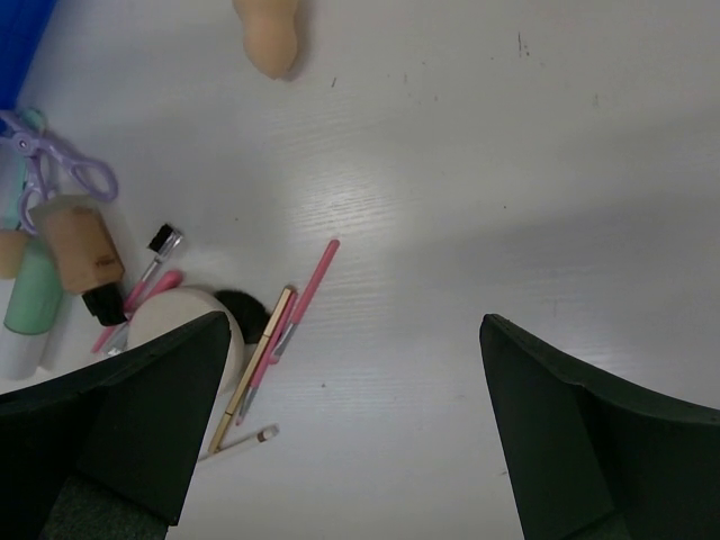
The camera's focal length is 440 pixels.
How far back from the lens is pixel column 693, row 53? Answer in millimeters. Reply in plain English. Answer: Measured from the camera, pixel column 693, row 53 is 244 millimeters away.
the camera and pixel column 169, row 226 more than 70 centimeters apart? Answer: no
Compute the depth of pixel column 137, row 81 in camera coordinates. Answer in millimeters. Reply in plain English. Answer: Seen from the camera, pixel column 137, row 81 lies at a depth of 311 millimeters.
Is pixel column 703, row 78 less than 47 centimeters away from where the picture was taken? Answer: yes
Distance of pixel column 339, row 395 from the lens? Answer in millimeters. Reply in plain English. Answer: The depth of pixel column 339, row 395 is 322 millimeters.
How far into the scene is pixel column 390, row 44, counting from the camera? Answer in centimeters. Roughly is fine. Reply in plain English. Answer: Pixel column 390, row 44 is at a depth of 27 centimeters.
